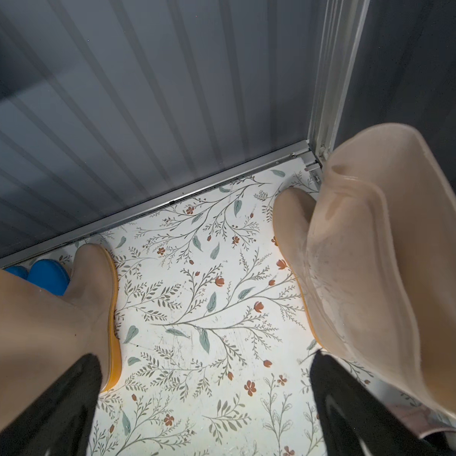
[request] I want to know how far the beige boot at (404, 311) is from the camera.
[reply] about 0.137 metres
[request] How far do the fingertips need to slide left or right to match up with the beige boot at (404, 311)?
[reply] right 0.104 metres
